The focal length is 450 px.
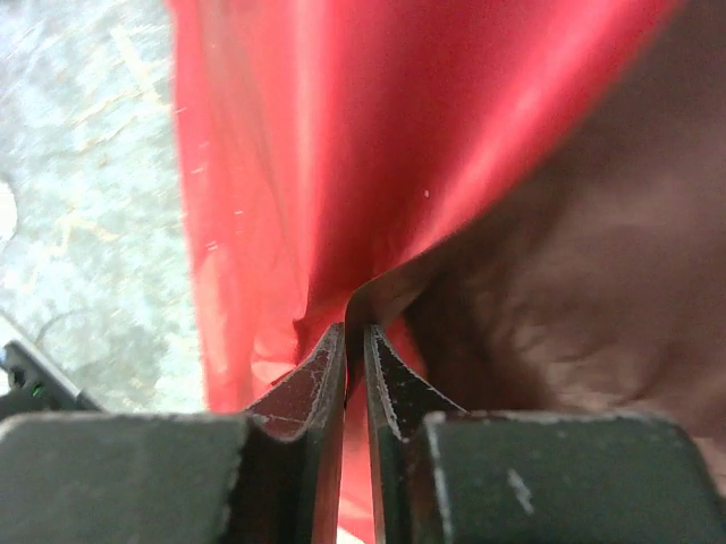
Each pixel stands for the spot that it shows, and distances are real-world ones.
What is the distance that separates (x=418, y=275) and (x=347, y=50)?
93mm

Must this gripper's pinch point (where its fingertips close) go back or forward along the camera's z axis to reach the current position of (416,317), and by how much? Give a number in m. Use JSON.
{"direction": "forward", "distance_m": 0.058}

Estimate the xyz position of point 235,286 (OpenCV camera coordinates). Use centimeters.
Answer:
(-7.2, 0.8, 25.4)

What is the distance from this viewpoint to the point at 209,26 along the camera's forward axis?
233 millimetres

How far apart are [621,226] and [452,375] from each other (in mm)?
93

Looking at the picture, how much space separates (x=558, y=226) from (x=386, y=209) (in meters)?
0.068

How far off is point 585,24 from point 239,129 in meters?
0.166

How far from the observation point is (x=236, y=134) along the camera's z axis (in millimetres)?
238

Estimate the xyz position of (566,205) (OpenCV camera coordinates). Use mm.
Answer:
(79, -26, 169)

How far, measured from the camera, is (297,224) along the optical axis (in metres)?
0.197

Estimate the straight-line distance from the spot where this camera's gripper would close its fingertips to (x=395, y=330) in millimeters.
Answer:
61

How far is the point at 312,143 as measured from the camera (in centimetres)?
17.7

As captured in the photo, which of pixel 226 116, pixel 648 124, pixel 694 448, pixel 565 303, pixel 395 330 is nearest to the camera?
pixel 694 448

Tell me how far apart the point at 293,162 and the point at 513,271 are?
105 mm

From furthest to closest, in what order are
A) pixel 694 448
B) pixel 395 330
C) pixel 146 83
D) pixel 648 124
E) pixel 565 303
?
1. pixel 146 83
2. pixel 395 330
3. pixel 565 303
4. pixel 648 124
5. pixel 694 448

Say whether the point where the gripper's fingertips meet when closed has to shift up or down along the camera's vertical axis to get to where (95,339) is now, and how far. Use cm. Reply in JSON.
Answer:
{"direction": "down", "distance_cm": 3.9}

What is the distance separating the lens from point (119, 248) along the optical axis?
0.342m

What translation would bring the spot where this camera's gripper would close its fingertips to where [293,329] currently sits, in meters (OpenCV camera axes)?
(-0.031, 0.007, 0.066)

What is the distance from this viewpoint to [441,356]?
20.4 cm

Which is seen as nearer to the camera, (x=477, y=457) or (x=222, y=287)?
(x=477, y=457)

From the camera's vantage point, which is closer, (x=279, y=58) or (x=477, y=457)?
(x=477, y=457)

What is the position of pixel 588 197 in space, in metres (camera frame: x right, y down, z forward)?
(0.085, -0.028, 0.165)

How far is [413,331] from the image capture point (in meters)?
0.209

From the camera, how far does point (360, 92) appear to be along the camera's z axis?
0.542 ft

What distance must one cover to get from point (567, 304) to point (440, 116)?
0.090m

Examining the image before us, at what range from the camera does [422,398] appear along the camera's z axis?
8.7cm

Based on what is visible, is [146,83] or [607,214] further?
[146,83]
